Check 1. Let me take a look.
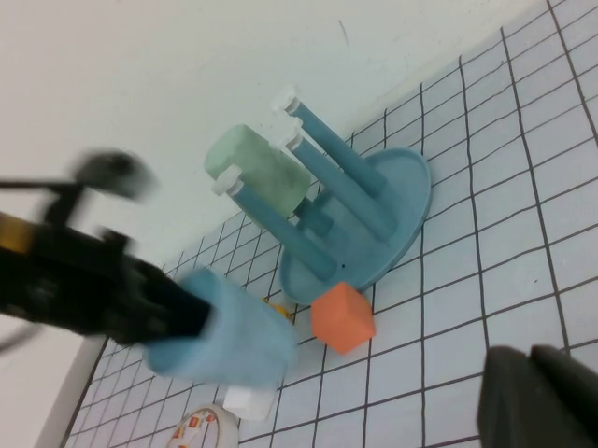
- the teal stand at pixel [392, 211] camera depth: 0.445 m.
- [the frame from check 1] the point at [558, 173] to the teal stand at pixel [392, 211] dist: 0.126 m.
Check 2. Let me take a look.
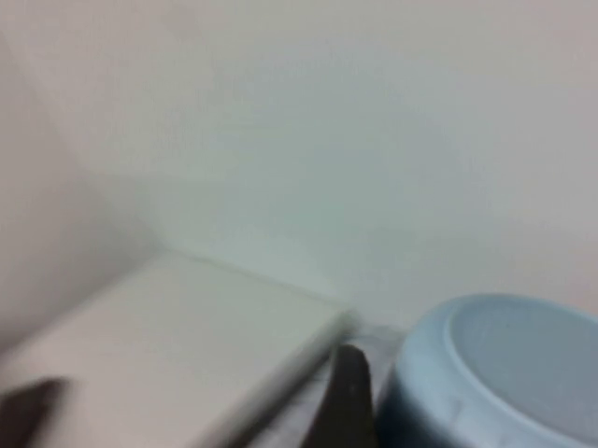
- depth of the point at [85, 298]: 1.121 m.
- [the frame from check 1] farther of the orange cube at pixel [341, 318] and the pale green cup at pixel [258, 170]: The pale green cup.
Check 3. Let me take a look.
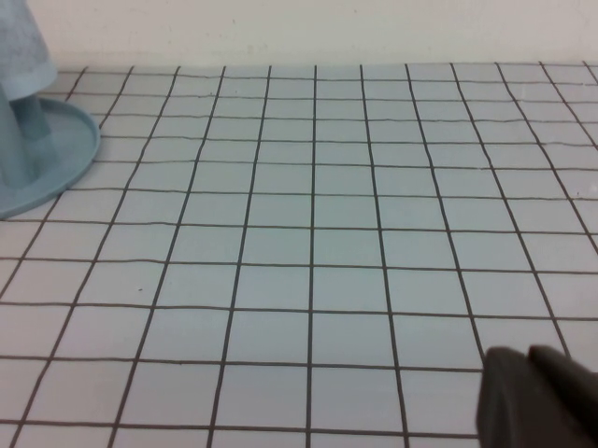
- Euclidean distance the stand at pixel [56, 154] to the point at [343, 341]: 0.249 m.
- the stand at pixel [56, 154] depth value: 0.404 m.
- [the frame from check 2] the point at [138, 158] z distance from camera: 0.789 m.
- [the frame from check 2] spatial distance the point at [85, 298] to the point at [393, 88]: 0.904 m.
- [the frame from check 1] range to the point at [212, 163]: 0.453 m.
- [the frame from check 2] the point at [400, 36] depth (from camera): 0.360 m.
